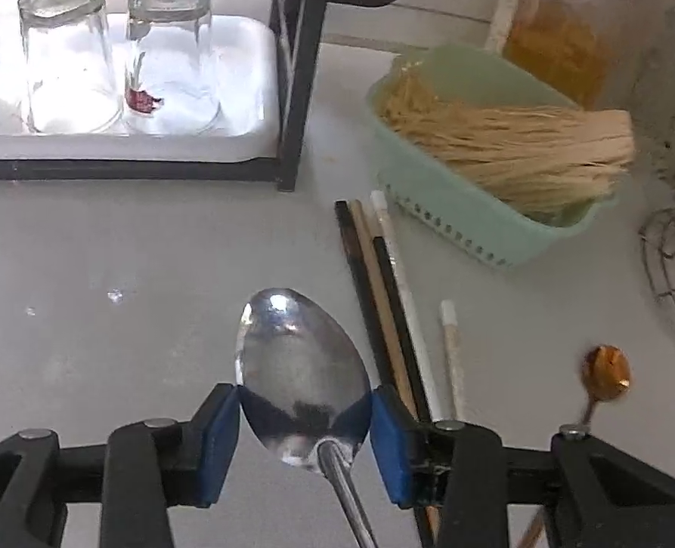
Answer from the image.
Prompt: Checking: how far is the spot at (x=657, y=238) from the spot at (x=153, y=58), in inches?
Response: 14.3 in

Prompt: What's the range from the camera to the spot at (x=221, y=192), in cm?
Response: 31.8 cm

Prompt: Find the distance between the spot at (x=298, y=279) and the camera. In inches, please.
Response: 11.5 in

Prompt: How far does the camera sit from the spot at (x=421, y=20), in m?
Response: 0.425 m

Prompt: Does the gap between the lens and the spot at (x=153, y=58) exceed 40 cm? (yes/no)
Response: no

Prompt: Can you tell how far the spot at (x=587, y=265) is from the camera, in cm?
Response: 34.2 cm

